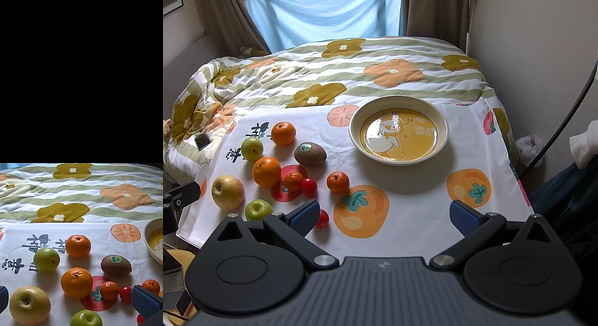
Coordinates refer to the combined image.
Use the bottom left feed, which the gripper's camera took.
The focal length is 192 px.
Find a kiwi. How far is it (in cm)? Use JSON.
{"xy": [115, 264], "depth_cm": 37.4}
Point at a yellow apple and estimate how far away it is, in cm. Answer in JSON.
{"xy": [30, 305], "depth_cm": 29.2}
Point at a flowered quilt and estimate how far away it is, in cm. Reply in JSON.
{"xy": [47, 195], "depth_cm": 105.4}
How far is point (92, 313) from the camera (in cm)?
28.8
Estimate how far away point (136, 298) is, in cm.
12.9
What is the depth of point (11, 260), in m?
0.440
